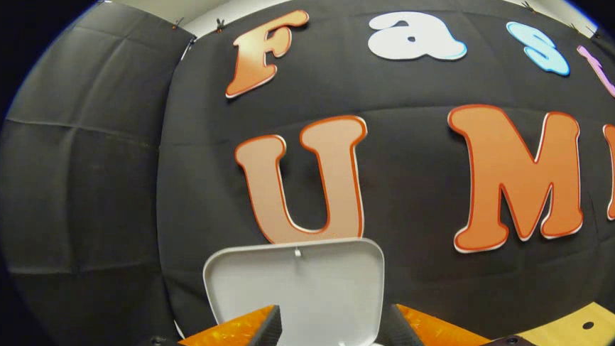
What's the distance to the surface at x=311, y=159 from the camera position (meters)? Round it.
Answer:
0.50 meters
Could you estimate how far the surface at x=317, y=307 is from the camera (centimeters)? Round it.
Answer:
23 centimeters
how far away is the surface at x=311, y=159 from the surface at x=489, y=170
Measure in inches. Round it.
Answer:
15 inches
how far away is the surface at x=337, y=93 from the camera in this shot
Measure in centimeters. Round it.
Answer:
51 centimeters
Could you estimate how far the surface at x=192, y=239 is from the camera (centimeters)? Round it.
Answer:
58 centimeters
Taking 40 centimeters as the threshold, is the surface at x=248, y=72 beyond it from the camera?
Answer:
yes
